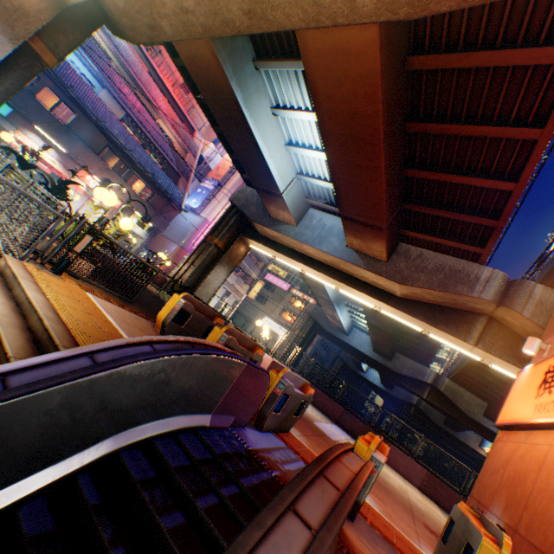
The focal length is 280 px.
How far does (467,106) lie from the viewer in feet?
24.0

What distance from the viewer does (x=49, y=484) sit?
2246mm

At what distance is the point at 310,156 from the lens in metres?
12.1

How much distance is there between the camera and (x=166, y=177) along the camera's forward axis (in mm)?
27375

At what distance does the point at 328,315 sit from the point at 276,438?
26.3m

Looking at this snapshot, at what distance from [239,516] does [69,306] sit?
4.01 meters

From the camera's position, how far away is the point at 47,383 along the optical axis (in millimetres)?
1979

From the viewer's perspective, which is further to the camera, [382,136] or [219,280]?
[219,280]

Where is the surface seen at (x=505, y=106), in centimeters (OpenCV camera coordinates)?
(569, -424, 691)

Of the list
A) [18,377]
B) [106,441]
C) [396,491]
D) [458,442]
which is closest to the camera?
[18,377]

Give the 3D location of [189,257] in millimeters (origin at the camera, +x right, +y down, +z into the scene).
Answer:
(-5789, -1283, 18250)

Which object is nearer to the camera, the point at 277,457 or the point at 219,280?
the point at 277,457

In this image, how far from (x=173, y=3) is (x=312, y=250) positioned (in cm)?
1095

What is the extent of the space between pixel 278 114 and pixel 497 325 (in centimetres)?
1251

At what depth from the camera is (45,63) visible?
9336 mm

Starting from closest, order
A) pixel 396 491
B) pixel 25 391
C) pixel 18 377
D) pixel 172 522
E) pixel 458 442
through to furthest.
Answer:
1. pixel 25 391
2. pixel 18 377
3. pixel 172 522
4. pixel 396 491
5. pixel 458 442

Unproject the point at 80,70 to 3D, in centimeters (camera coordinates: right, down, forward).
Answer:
(-1514, -1587, 2130)

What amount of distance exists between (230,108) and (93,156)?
660 inches

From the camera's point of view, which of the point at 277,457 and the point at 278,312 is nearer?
the point at 277,457

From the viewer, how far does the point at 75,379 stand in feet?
6.93

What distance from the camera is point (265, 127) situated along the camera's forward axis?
37.3ft

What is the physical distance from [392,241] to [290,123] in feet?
22.4

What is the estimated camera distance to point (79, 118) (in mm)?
20938
